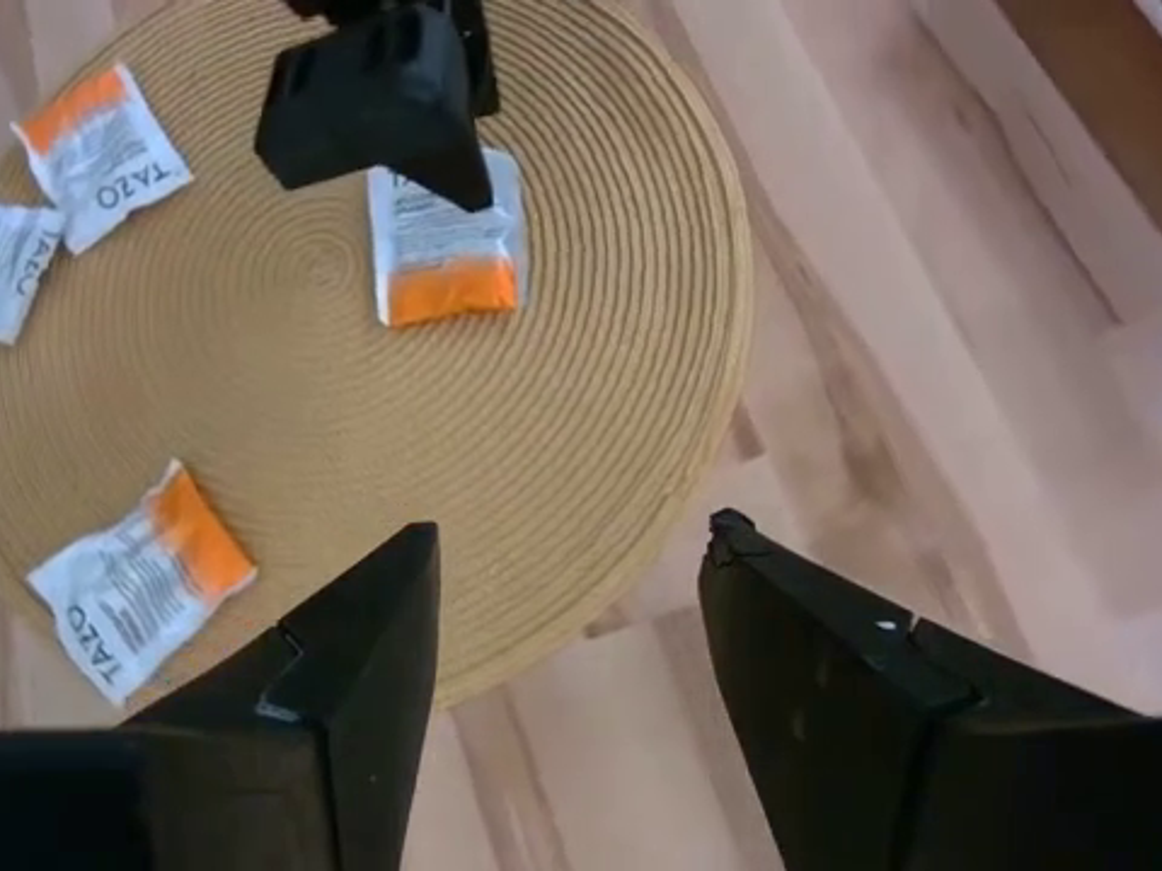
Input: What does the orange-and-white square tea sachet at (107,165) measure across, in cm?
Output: 6.3 cm
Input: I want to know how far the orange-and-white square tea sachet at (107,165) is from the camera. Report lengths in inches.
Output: 14.4 in
